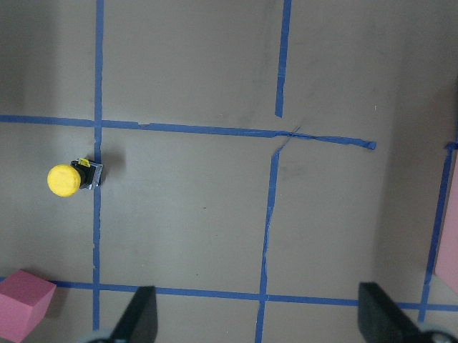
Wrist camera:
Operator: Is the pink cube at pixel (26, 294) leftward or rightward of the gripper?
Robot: Left.
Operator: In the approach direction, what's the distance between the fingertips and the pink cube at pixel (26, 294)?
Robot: 26.5 cm.
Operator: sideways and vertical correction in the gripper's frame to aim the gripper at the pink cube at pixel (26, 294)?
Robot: 28.7 cm to the left, 13.4 cm down.
